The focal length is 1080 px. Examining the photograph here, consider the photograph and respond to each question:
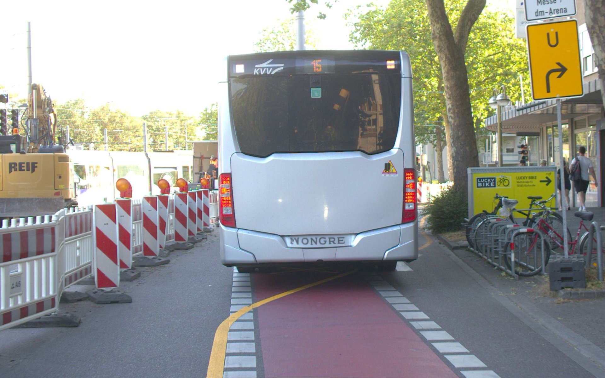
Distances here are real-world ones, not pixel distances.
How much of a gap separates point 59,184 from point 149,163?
99.7 feet

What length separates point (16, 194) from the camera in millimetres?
31657

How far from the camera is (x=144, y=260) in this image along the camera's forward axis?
1944cm

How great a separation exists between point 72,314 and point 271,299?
2.54m

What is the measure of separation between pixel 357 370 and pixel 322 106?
5.27 metres

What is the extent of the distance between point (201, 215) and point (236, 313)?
13.1 m

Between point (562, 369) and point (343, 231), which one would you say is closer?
point (562, 369)

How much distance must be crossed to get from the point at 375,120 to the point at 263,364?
16.6 feet

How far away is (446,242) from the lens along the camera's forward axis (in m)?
23.9

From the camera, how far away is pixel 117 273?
13169 mm

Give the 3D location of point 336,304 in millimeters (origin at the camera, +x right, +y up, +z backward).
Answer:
(420, -1378, -12604)

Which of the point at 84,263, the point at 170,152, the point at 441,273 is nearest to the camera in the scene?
the point at 84,263

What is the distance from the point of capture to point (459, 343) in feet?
31.8

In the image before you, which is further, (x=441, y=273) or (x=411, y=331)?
(x=441, y=273)

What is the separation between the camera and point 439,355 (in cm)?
901

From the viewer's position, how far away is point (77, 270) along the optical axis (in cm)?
1337

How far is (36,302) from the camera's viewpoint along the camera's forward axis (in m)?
10.2

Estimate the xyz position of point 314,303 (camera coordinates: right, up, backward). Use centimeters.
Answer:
(17, -139, -1275)

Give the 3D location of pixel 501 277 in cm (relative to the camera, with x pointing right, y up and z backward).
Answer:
(288, -132, -1546)

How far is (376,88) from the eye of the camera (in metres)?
13.1

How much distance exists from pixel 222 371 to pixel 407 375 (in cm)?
144

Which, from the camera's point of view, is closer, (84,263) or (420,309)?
(420,309)

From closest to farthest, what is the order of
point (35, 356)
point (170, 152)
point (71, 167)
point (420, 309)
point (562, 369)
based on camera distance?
1. point (562, 369)
2. point (35, 356)
3. point (420, 309)
4. point (71, 167)
5. point (170, 152)
